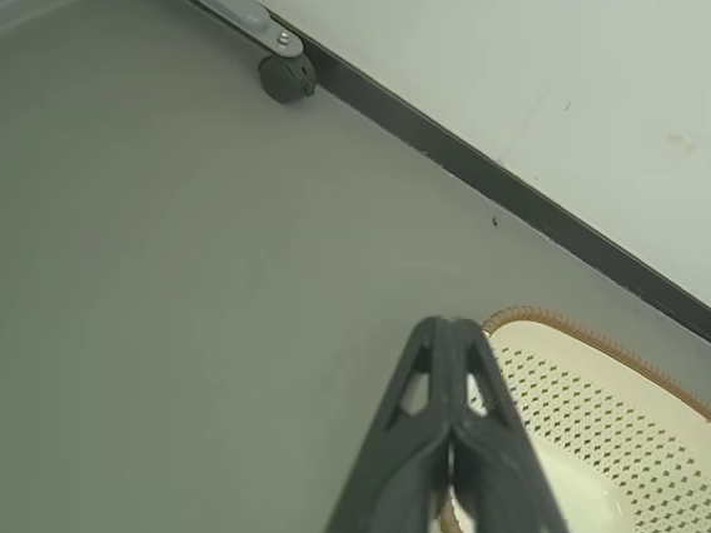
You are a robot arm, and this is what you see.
the basket near [608, 355] depth value: 51cm
distance between the spot at [115, 493] and the spot at [127, 486]: 1cm
greater camera distance (the spot at [618, 486], the spot at [577, 182]): The spot at [577, 182]
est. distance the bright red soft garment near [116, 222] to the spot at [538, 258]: Not visible
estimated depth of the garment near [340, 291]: Not visible
